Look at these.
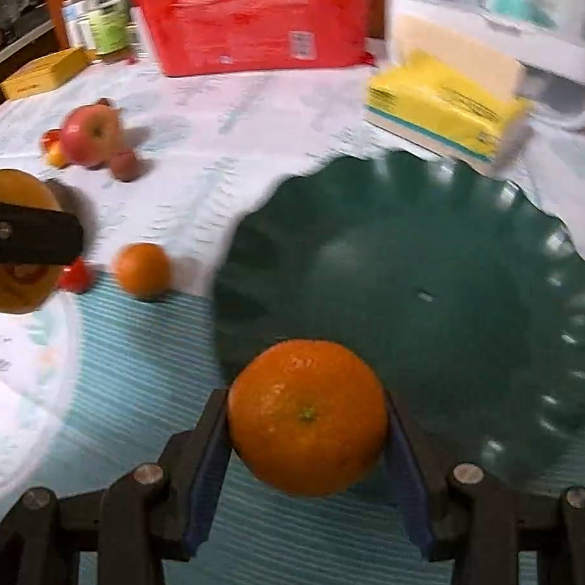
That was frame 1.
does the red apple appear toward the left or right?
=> left
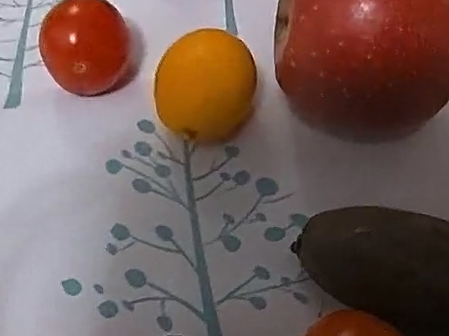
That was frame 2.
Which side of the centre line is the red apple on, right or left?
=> right
